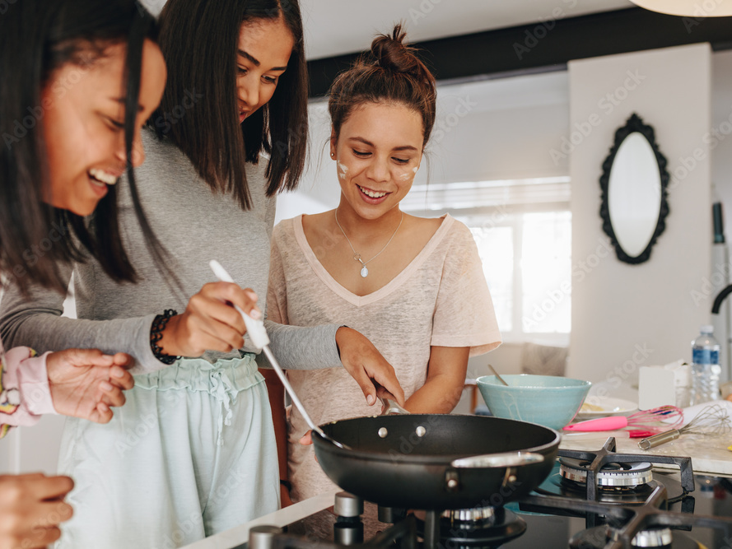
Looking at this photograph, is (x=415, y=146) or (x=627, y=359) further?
(x=627, y=359)

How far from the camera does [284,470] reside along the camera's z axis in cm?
139

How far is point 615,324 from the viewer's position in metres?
3.75

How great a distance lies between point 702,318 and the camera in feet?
11.5

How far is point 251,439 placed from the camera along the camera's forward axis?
1013 mm

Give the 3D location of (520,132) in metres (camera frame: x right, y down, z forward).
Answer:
(1.38, -1.27, 5.50)

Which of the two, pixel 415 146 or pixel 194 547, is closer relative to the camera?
pixel 194 547

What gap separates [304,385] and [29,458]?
2183 mm

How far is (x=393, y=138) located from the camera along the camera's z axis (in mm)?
1384

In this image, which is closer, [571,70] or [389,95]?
[389,95]

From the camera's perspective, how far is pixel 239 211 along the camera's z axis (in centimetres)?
106

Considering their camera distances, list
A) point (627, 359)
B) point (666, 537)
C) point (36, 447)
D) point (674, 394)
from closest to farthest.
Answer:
point (666, 537), point (674, 394), point (36, 447), point (627, 359)

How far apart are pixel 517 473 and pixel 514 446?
18 centimetres

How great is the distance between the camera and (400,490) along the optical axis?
1.98 feet

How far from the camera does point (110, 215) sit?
773 mm

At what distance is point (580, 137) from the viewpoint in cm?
386

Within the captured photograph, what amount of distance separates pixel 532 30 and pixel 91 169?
12.4 ft

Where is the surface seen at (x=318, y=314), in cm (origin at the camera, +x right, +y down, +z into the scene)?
(-11, 9, 140)

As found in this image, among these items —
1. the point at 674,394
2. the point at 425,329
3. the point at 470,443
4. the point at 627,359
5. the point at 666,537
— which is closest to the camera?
the point at 666,537

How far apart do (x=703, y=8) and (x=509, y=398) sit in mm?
1004

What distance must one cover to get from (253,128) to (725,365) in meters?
4.51

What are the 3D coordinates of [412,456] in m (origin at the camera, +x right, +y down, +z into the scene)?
(0.04, 0.18, 0.60)

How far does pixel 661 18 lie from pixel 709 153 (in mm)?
835
